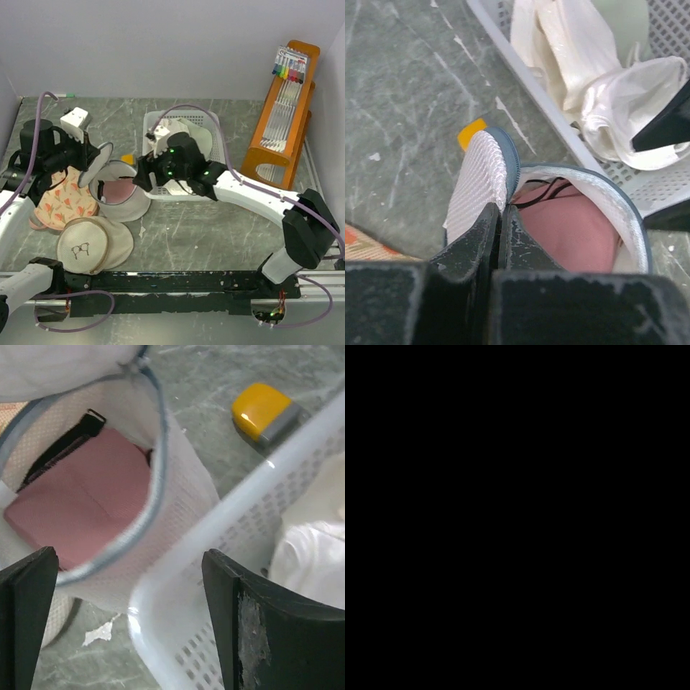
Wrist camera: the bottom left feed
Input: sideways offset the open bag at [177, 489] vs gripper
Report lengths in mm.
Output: Right: 27 millimeters
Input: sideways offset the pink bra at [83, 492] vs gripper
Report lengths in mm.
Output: Left: 39 millimeters
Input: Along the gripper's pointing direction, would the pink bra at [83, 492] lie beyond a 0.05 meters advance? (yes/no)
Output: Yes
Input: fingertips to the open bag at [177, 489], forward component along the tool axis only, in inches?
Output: 2.1 inches
